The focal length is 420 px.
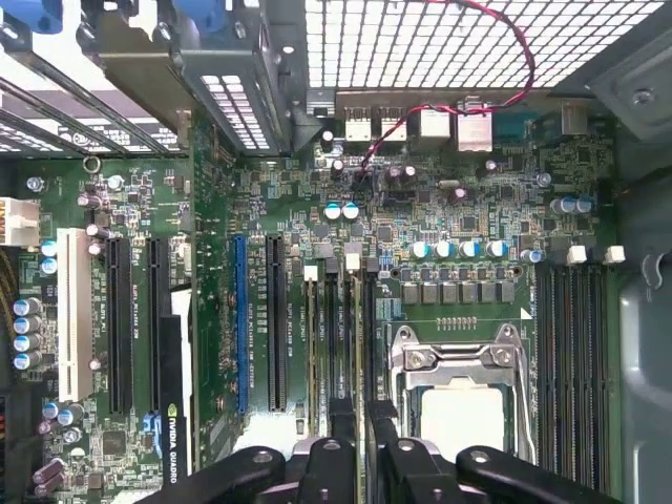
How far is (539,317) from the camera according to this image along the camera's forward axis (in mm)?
224

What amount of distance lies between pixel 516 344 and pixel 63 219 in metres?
0.249

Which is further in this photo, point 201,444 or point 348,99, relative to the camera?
point 348,99

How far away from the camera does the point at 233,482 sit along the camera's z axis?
0.088m

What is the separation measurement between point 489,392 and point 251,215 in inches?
6.11

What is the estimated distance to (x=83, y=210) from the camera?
8.55 inches

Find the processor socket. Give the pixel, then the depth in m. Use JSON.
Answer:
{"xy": [462, 390], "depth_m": 0.216}

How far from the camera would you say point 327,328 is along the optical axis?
8.61 inches

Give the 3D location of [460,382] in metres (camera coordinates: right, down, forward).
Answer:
(0.066, 0.065, 0.217)

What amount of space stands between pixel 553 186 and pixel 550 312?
2.70 inches

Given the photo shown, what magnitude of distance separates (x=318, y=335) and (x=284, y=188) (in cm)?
8.0

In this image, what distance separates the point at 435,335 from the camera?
8.75 inches

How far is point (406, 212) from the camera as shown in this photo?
0.731 ft

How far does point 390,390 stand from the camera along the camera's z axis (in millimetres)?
219

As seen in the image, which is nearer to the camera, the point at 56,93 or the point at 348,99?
the point at 56,93

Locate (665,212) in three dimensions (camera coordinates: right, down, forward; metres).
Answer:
(0.158, -0.022, 0.196)

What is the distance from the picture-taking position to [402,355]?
0.721 feet
